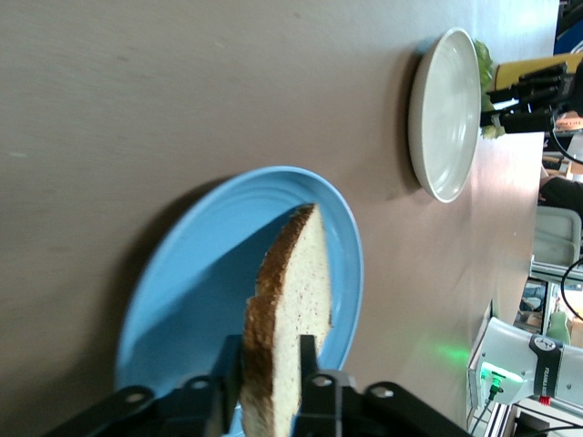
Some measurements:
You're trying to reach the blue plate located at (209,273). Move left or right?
Left
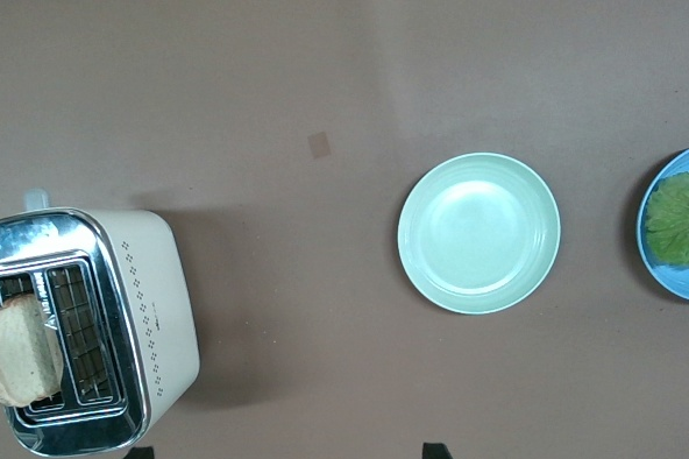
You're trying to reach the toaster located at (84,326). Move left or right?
Left
